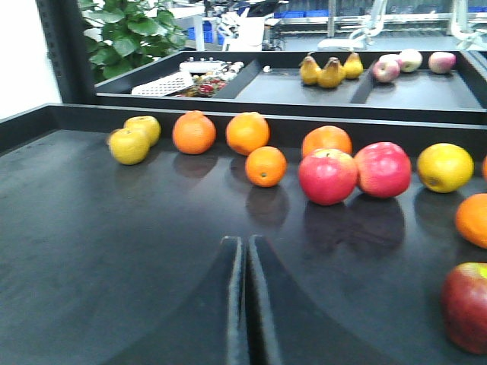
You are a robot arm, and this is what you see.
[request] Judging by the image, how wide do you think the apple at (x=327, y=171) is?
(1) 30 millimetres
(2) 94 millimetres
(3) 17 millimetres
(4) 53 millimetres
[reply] 2
